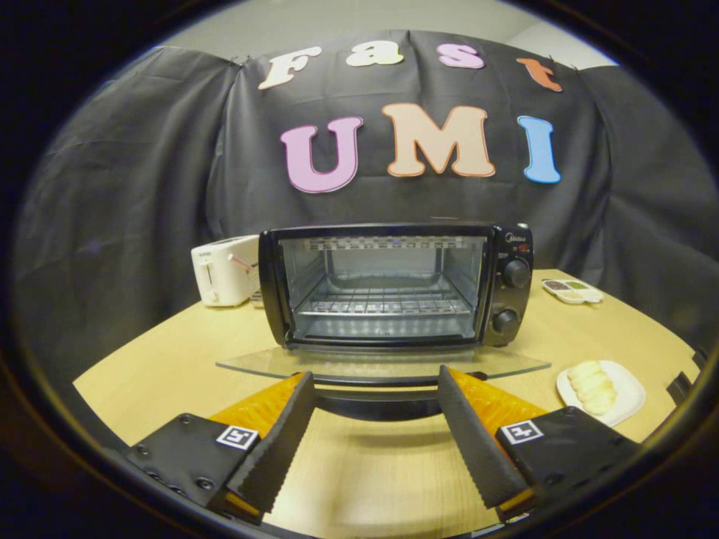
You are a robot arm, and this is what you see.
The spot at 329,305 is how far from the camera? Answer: Approximately 38.9 cm.
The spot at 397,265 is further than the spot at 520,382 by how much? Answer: Approximately 25.9 cm.
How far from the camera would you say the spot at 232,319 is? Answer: Approximately 46.3 cm.
